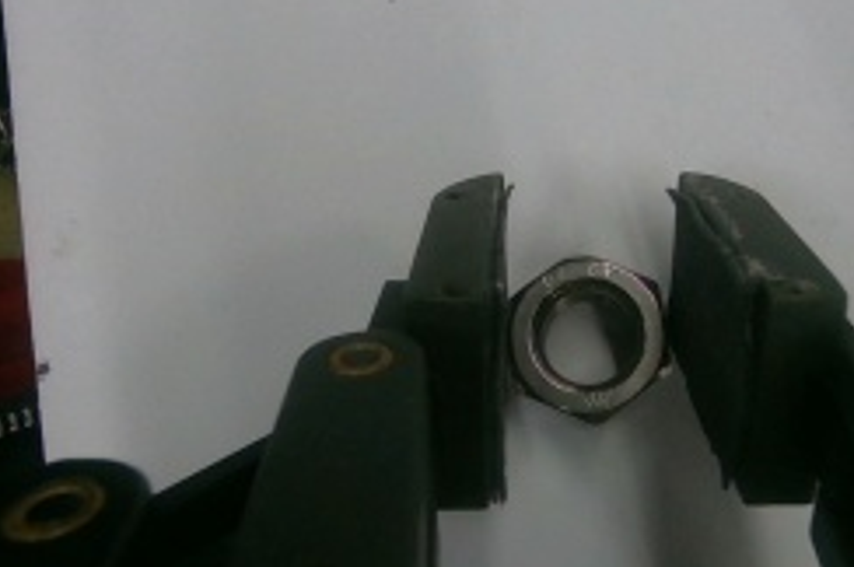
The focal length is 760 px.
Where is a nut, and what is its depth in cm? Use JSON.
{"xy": [586, 281], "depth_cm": 9.1}
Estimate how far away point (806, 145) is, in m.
0.115
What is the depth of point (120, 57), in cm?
13.0
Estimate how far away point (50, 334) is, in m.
0.119
